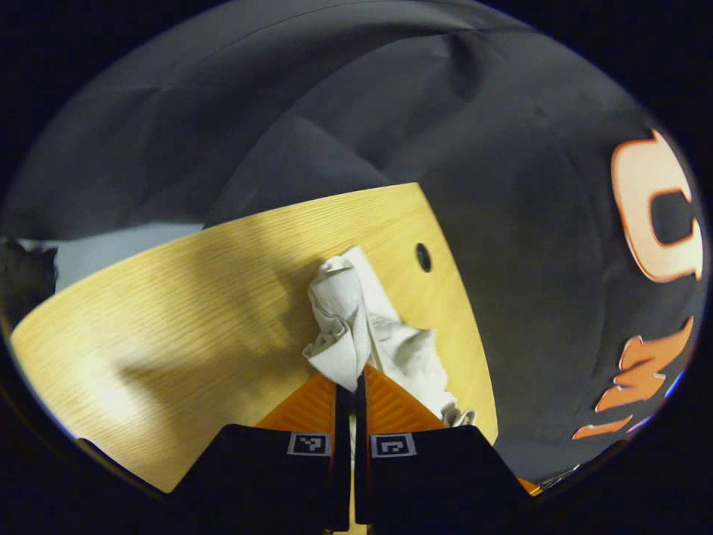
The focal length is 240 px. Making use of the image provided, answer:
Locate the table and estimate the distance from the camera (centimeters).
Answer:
[188,312], 13.0 centimeters

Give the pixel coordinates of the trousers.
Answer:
(360, 319)

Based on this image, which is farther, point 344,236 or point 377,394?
point 344,236

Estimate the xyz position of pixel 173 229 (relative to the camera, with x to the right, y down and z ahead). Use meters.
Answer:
(-0.538, -0.132, 0.540)

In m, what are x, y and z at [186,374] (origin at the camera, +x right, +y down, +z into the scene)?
(-0.114, 0.081, 0.113)

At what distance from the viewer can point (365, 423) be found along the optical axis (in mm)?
78

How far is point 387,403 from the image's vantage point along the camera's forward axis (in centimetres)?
9.4

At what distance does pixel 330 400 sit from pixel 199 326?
105 millimetres

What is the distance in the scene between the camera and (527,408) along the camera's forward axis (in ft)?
0.990

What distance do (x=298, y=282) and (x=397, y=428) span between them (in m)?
0.153

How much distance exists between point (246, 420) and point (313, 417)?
9.4 cm

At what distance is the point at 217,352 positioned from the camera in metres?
0.134

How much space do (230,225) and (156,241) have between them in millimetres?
579

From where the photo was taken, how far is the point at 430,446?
5.4 cm

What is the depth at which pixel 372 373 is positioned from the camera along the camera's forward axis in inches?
4.92

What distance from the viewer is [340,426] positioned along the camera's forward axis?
75 mm

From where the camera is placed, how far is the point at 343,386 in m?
0.109

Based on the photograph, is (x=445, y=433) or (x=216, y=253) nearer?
(x=445, y=433)

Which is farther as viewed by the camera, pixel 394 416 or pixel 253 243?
pixel 253 243
